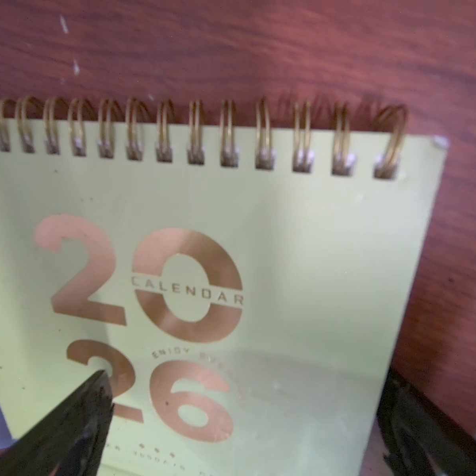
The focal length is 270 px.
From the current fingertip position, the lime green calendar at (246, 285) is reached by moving 0.1 centimetres to the left, 4.0 centimetres up and 0.1 centimetres forward.
